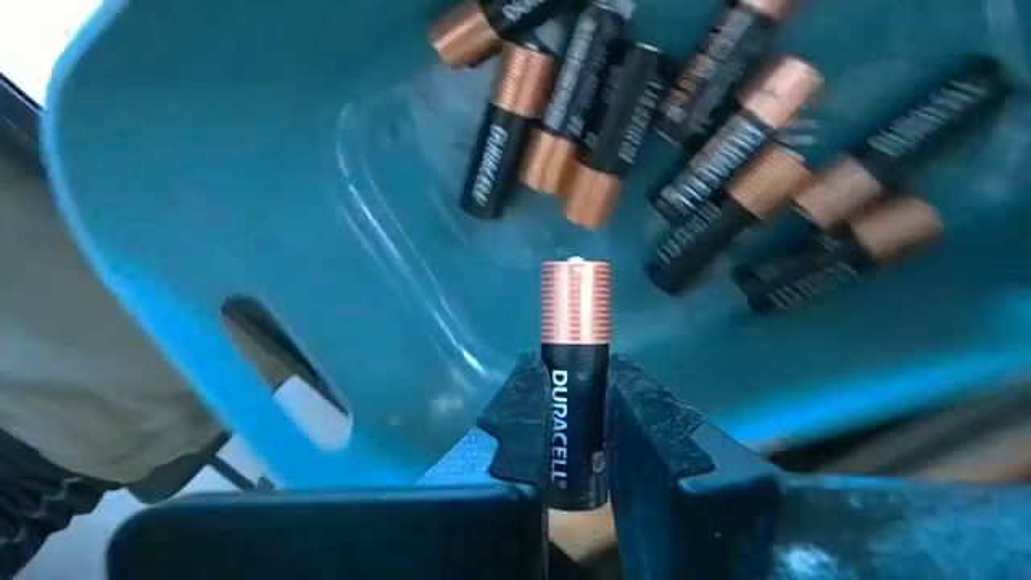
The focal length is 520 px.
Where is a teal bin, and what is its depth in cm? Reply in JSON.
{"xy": [263, 121], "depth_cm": 13.7}
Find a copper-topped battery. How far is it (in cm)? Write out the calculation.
Pixel: (896, 226)
Opposite edges: (885, 202), (907, 250)
Apparent size = sqrt((907 - 885)^2 + (250 - 202)^2) = 53 px
Physical size ≈ 1.4 cm
Depth = focal length * physical size / apparent size = 520 * 1.4 / 53 = 13.7 cm
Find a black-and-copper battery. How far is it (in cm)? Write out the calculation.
Pixel: (574, 279)
Opposite edges: (575, 258), (575, 509)
Apparent size = 509 - 258 = 251 px
Physical size ≈ 4.6 cm
Depth = focal length * physical size / apparent size = 520 * 4.6 / 251 = 9.5 cm
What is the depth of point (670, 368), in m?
0.17
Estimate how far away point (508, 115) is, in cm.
14.2
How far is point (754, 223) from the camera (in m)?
0.15
